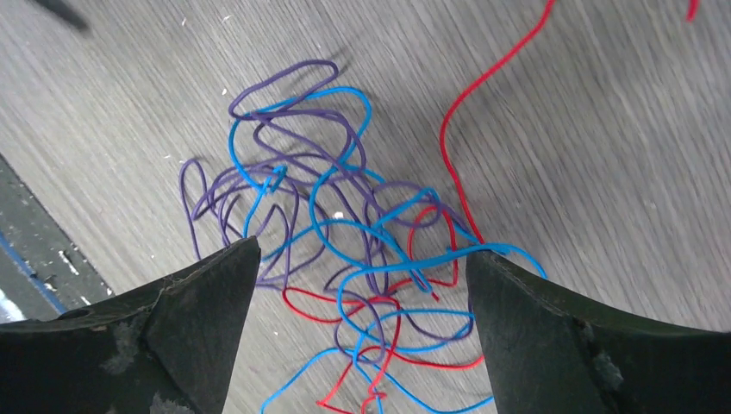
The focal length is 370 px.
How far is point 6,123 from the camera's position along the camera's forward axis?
8.95 inches

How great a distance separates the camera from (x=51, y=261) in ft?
0.88

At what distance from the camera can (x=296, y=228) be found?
0.20m

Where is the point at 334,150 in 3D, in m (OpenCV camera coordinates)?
(-0.015, -0.027, 0.174)

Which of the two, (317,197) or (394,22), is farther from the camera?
(317,197)

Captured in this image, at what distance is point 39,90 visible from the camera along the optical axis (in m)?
0.21

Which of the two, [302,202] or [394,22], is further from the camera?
[302,202]

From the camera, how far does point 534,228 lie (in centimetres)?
16.2

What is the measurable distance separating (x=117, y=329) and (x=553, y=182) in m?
0.15

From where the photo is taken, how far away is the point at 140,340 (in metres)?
0.07

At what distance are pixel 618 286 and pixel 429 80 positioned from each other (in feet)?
0.40

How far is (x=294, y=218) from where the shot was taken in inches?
7.67

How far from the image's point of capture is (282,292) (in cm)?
21.7

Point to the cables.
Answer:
(363, 224)

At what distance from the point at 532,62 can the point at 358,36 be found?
0.07 m

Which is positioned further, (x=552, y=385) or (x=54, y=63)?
(x=54, y=63)

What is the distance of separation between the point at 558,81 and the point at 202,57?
15.5 centimetres

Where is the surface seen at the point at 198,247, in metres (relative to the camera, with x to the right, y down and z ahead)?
(-0.101, 0.023, 0.222)
